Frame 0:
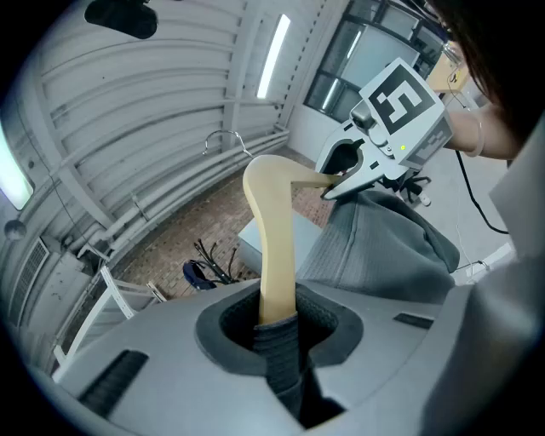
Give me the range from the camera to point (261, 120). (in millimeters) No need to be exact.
2367 millimetres
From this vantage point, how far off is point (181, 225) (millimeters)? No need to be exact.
1363 millimetres
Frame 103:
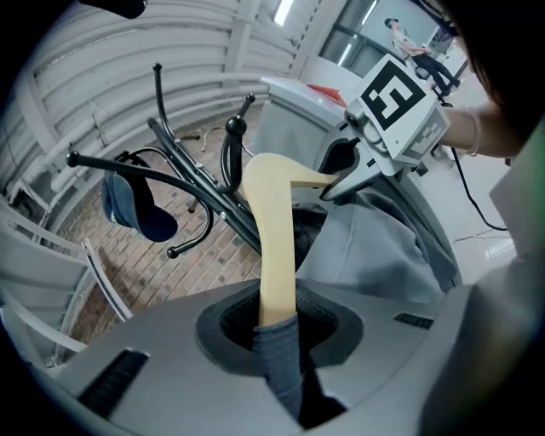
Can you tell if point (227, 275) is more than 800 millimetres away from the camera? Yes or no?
no
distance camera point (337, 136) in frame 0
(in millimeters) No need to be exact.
156 millimetres
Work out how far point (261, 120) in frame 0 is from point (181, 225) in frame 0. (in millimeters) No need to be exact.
2539 millimetres
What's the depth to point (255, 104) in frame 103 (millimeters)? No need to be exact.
1588 millimetres
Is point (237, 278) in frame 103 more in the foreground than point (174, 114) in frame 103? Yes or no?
yes
